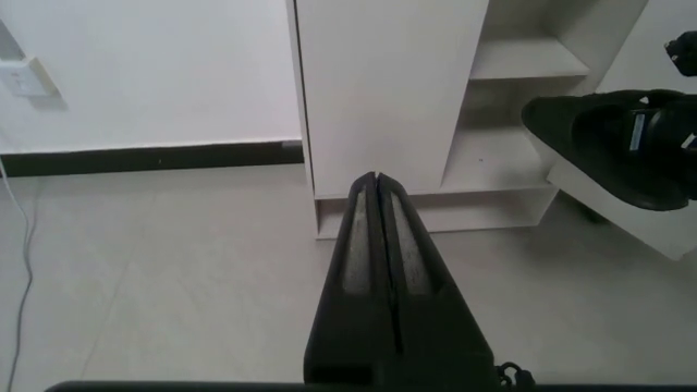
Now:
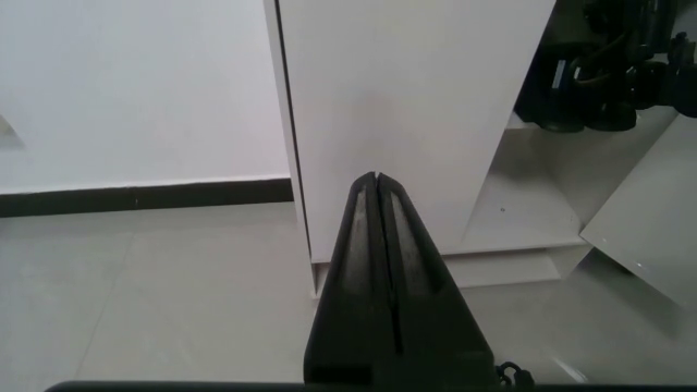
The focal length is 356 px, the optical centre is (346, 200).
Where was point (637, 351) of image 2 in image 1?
[596, 280]
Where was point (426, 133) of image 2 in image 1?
[408, 74]
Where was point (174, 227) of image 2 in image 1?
[193, 183]
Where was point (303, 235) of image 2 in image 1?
[309, 170]
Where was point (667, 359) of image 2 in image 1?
[620, 287]
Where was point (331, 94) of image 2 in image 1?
[334, 38]
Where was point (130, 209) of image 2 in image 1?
[154, 168]
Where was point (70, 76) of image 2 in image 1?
[110, 44]
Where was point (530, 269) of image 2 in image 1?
[506, 216]
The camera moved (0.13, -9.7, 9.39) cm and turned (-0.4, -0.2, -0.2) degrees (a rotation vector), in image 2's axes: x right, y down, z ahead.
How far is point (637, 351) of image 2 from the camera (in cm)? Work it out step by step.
Same point in image 1: (596, 280)
Lens distortion: too large to triangulate
Estimated depth ≈ 56.8 cm
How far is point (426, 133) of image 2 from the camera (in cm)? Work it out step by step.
Same point in image 1: (408, 74)
Lens distortion: small
Corrected for the turn = (408, 74) rotated by (0.4, 0.2, 0.2) degrees = (410, 71)
Parallax in y = 71 - 133 = -62 px
Pixels from centre = 71 - 200 = -129 px
Depth = (focal length · move down - pixels from centre · move ahead) / parallax = (356 · (-9.7) - (-129) · 9.39) / (-62) = (-3453.2 - (-1211.31)) / (-62) = -2241.89 / (-62) = 36.2 cm
